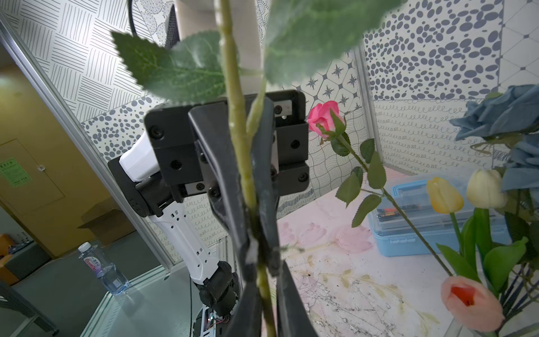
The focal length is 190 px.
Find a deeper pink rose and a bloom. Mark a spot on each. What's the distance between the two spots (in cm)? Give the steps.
Deeper pink rose: at (319, 115), depth ≈ 30.6 cm
Bloom: at (470, 302), depth ≈ 14.7 cm
Offset across the image ≈ 19.0 cm
Depth offset = 30.6 − 14.7 = 15.9 cm
Total distance = √(offset across the image² + depth offset²) = √(19.0² + 15.9²) = 24.8 cm
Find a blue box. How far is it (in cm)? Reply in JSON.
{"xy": [397, 240], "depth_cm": 45.3}
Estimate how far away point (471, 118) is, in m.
0.220
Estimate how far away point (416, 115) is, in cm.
63.4
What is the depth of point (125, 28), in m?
0.571
